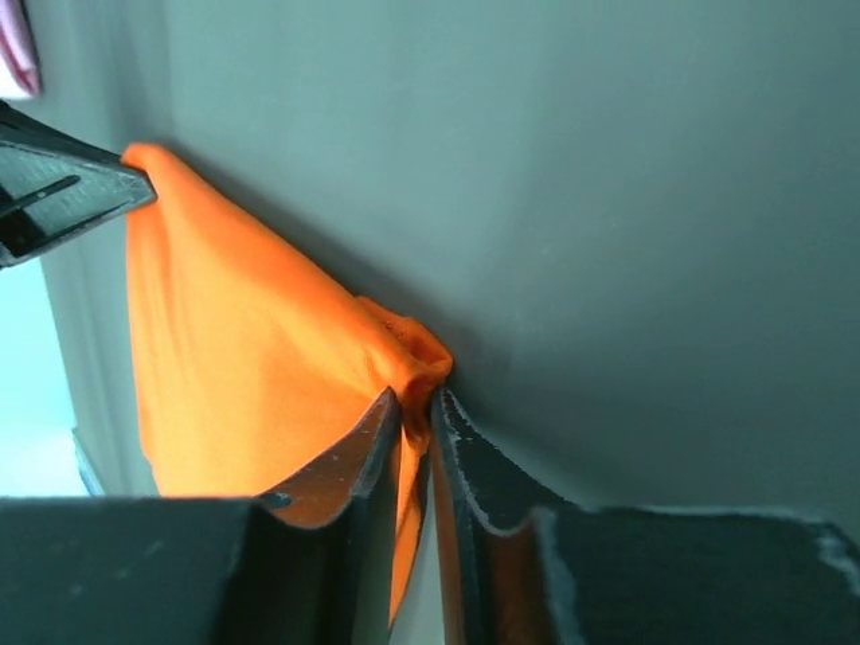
### Relative to where the hand is now, is the orange cloth at (261, 362) left or right?
left

### Forward distance along the tool axis, fingertips to the orange cloth at (261, 362) (mm)? Number only.
34

